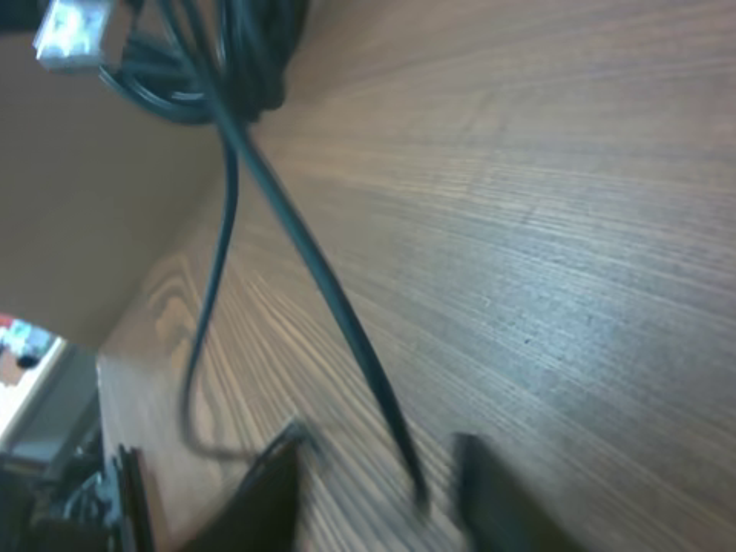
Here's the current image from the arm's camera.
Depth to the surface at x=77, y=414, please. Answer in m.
~1.973m
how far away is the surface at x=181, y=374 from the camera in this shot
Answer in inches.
~21.5in
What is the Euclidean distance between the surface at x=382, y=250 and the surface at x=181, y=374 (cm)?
~30.2cm
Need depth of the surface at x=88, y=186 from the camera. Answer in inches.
~31.2in
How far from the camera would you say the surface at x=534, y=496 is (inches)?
~8.1in
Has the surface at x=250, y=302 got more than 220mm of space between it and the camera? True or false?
True
